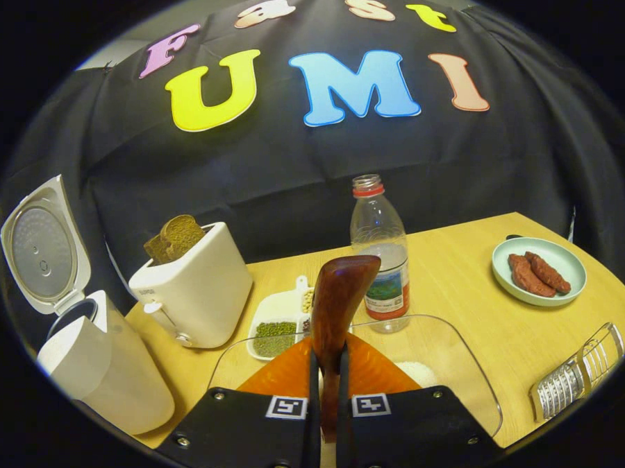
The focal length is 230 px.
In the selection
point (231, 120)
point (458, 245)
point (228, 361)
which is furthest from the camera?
point (231, 120)

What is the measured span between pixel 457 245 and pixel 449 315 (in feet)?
0.759

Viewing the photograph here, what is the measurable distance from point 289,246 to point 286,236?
0.128ft

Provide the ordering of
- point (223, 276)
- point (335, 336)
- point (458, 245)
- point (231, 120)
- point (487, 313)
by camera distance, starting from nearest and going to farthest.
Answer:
point (335, 336) → point (487, 313) → point (223, 276) → point (458, 245) → point (231, 120)

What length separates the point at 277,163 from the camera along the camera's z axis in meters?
0.583

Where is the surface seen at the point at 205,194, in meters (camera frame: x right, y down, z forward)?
(-0.323, -0.137, 0.611)

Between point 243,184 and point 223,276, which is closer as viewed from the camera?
point 223,276

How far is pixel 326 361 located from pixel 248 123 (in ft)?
2.111

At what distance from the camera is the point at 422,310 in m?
0.294

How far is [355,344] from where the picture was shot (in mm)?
114

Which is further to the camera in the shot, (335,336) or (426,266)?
(426,266)

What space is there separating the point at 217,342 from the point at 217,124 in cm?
61.5

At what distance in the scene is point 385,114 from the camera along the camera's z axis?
0.520 m

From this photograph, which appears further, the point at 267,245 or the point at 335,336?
the point at 267,245

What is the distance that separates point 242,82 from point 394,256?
2.167ft

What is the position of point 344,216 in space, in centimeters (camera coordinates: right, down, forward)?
(9.2, -5.7, 63.4)

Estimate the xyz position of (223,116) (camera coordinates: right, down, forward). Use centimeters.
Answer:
(-26.0, -38.4, 52.2)

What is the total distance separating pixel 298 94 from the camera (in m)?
0.508

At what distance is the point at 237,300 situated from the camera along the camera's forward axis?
0.380 metres

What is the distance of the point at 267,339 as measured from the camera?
297 millimetres

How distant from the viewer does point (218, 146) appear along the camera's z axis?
56.0 cm

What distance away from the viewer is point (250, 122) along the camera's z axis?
0.538m

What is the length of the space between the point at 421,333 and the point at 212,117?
0.753 meters
